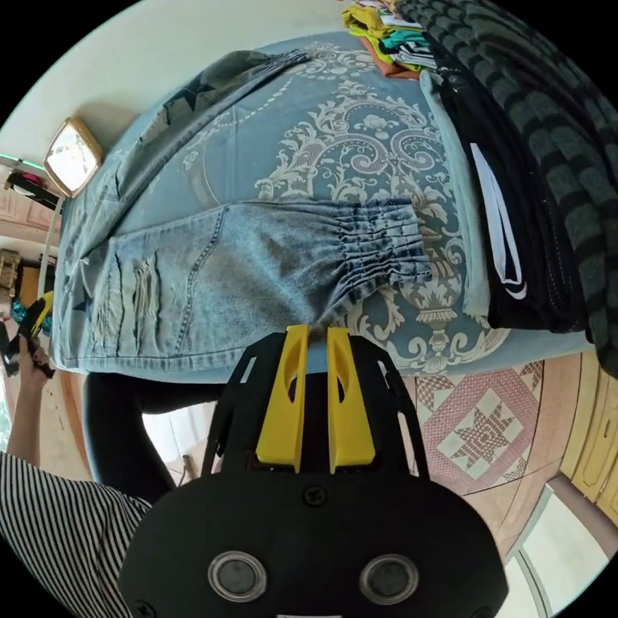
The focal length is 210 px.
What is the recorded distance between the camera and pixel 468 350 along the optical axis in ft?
0.52

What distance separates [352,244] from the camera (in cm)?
17.7

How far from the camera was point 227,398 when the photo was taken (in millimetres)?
73

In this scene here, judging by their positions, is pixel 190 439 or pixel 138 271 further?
pixel 190 439

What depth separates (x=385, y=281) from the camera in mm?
171

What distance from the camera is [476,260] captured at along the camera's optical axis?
0.433 feet

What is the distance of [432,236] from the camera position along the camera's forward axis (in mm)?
171

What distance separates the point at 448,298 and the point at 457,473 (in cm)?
82.4

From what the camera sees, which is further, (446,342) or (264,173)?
(264,173)

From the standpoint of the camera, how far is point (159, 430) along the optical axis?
86.4 centimetres

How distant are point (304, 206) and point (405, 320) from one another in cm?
14.4

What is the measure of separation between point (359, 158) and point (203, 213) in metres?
0.19

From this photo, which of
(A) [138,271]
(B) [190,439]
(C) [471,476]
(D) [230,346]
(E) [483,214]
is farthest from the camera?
(B) [190,439]

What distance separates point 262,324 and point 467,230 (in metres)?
0.20

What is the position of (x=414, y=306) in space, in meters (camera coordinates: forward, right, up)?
(0.167, 0.090, 0.004)

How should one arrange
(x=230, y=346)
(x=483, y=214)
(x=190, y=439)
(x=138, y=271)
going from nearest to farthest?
(x=483, y=214) → (x=230, y=346) → (x=138, y=271) → (x=190, y=439)

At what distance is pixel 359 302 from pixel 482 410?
0.72 m

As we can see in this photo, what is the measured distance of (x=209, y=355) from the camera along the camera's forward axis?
210 mm

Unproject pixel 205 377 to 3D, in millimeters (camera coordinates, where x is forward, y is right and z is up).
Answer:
(223, -123, -77)

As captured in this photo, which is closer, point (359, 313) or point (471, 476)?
point (359, 313)

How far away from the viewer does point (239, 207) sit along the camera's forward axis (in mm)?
223

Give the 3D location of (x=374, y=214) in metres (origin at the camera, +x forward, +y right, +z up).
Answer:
(0.175, 0.057, 0.086)

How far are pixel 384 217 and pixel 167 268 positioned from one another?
0.848 ft
